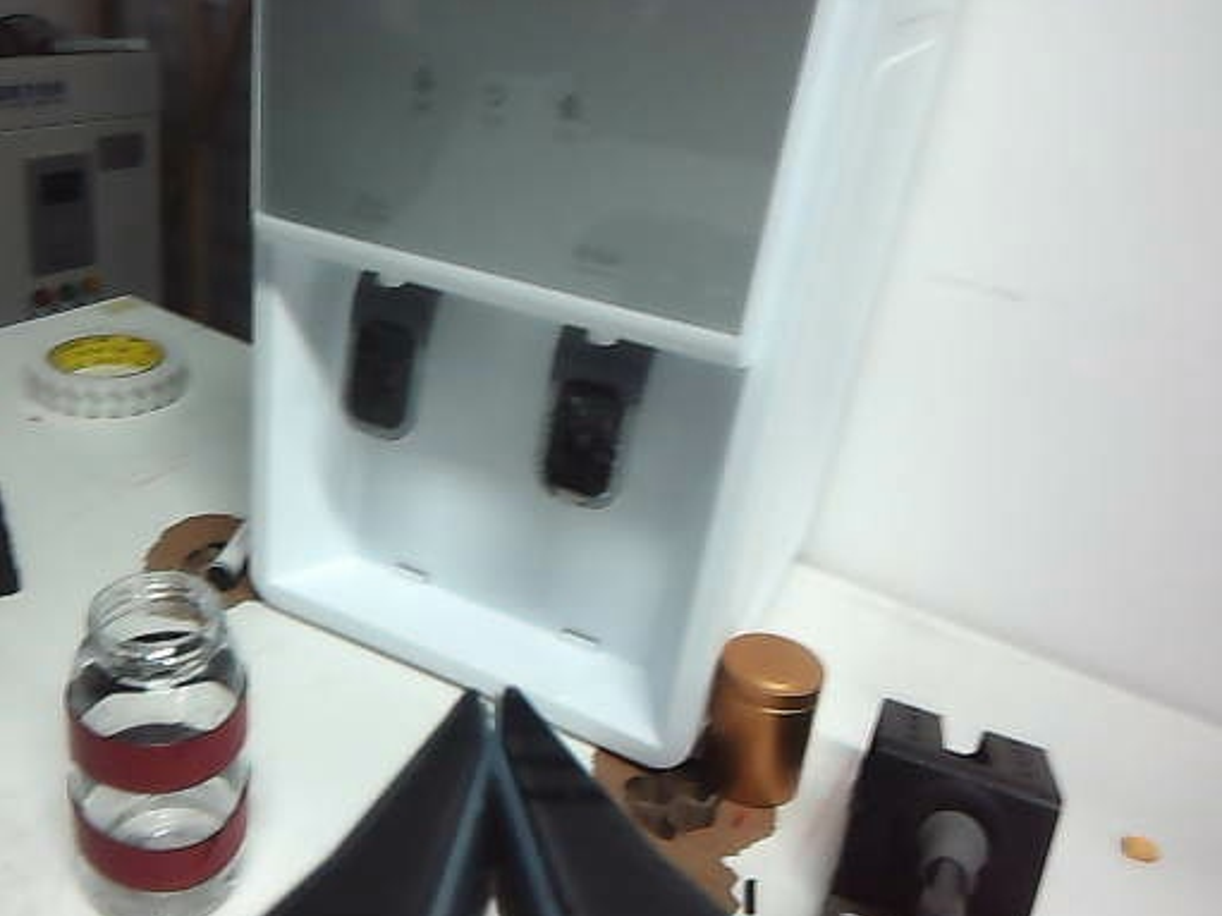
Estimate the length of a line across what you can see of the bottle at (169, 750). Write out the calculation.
Physical size ≈ 5.8 cm
Opposite edges: (69, 753), (241, 748)
Size in the image = sqrt((241 - 69)^2 + (753 - 748)^2) = 172 px
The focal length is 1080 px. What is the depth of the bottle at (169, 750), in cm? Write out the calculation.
Distance from the camera = focal length * physical size / size in the image = 1080 * 5.8 / 172 = 36.4 cm
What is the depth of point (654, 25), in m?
0.369
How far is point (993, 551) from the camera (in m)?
0.616
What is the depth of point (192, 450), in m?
0.737
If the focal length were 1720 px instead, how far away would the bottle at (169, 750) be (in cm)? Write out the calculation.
Distance from the camera = focal length * physical size / size in the image = 1720 * 5.8 / 172 = 58.0 cm
